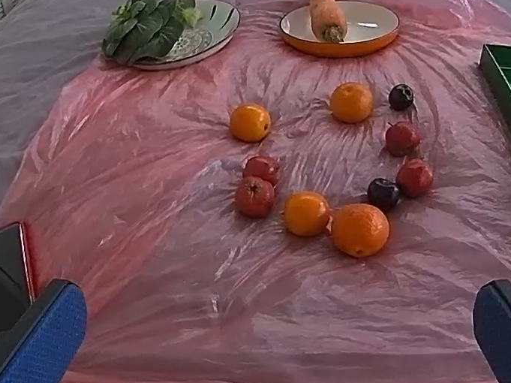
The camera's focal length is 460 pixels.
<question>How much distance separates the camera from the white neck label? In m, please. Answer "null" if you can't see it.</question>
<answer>null</answer>
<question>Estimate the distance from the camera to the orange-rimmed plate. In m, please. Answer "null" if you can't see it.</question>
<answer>Roughly 0.623m from the viewpoint.</answer>
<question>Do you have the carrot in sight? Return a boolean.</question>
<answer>true</answer>
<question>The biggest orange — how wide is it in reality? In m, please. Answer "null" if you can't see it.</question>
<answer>I'd put it at 0.048m.</answer>
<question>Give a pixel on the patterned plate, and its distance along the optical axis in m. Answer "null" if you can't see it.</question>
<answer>[217, 18], 0.704m</answer>
